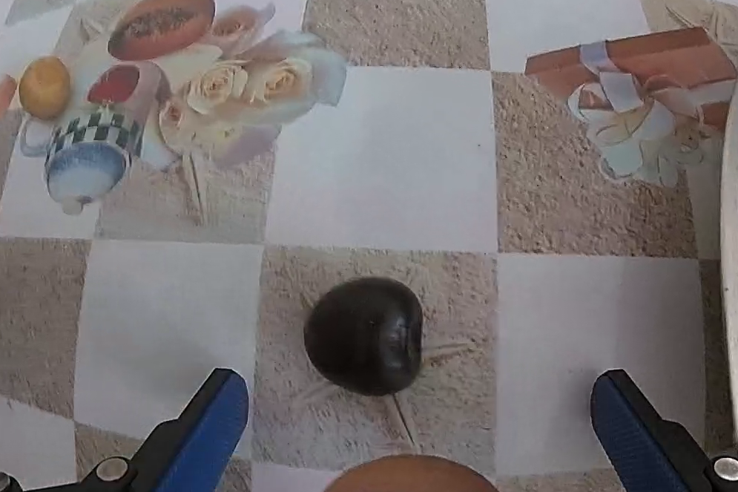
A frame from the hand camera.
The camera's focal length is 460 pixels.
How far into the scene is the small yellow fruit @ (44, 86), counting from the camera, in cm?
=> Roughly 12.5 centimeters from the viewpoint.
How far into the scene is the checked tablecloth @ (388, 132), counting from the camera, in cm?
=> Roughly 13.5 centimeters from the viewpoint.
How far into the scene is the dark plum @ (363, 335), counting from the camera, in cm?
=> Roughly 10.0 centimeters from the viewpoint.
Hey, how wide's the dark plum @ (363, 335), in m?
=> About 0.028 meters.
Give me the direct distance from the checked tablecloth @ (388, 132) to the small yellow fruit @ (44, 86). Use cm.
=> Around 14.0 centimeters.
